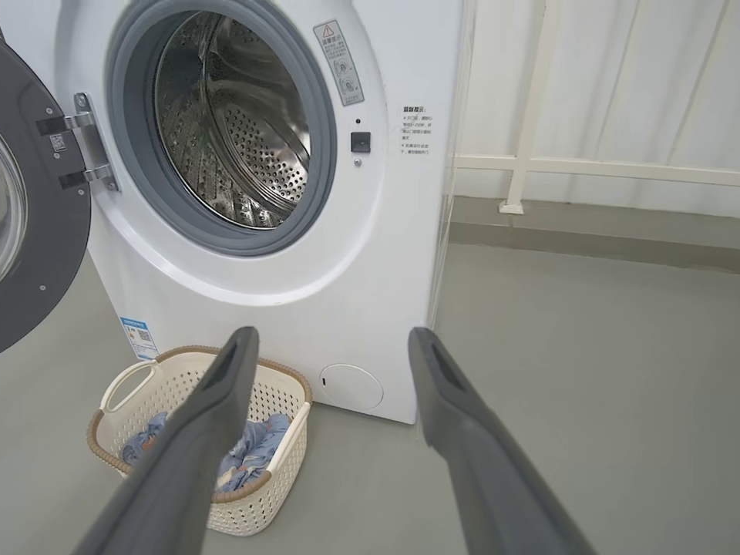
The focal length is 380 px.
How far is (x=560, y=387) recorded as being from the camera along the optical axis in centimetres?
73.1

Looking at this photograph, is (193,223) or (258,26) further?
(193,223)

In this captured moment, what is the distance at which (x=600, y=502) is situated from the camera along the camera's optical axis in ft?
1.793

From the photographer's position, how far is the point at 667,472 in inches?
23.09

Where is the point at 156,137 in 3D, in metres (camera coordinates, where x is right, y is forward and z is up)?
(-0.322, 0.540, 0.213)

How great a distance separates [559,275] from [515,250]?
0.164 meters

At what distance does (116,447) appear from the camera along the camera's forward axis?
49.8 centimetres

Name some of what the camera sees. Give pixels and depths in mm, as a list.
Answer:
- white railing (630,173): 1124 mm

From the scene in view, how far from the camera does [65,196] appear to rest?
1.532ft

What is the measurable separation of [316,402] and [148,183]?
45.1 cm

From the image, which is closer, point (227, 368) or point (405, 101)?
point (227, 368)

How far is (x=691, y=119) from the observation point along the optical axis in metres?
1.041

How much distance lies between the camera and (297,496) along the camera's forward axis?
530mm

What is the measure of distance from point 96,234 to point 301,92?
1.404ft

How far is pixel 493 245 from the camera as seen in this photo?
1224 mm

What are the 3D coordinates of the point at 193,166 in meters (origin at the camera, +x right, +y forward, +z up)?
(-0.358, 0.740, 0.226)

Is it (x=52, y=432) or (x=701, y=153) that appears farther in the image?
(x=701, y=153)

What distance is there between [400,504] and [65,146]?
0.665 meters
